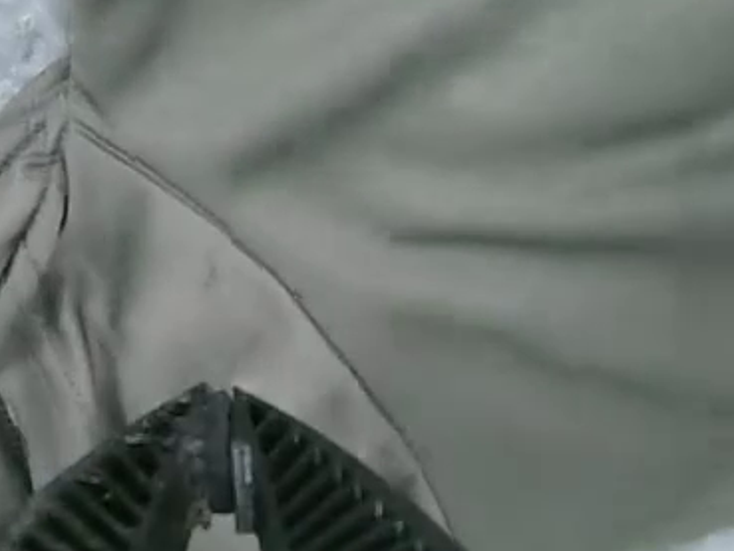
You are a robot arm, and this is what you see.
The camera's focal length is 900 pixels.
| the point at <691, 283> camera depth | 7.7 inches |
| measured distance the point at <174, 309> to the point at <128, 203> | 0.9 inches |
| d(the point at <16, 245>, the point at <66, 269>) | 0.4 inches |
